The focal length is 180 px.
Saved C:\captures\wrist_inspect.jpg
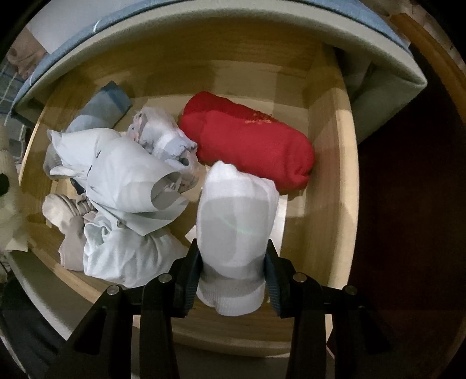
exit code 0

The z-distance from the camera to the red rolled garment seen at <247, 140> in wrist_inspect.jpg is 13.0 cm.
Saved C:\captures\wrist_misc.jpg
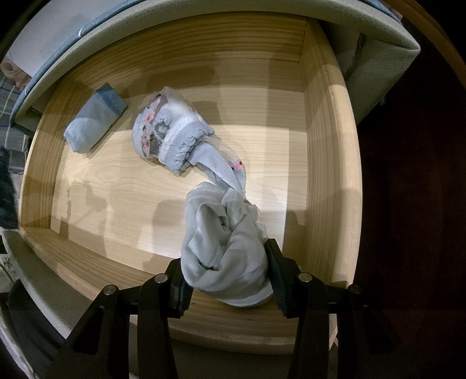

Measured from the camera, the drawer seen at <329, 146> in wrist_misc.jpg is 10.0 cm away.
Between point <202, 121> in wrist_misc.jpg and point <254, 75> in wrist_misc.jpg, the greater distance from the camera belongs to point <254, 75> in wrist_misc.jpg.
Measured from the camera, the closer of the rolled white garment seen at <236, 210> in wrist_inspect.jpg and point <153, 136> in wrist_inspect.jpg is the rolled white garment seen at <236, 210> in wrist_inspect.jpg.
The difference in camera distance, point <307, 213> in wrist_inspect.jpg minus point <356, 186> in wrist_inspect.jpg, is 5.5 cm.
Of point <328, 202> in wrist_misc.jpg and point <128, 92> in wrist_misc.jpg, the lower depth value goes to point <328, 202> in wrist_misc.jpg.
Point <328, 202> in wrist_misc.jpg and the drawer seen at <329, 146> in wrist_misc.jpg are 3.6 cm apart.
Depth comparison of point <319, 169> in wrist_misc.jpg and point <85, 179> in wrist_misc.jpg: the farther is point <85, 179> in wrist_misc.jpg.
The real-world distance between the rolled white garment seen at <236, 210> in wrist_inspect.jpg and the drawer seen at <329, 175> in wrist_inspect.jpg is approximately 7.8 cm.
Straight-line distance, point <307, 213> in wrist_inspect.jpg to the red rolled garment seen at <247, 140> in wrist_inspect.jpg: 8.5 cm.
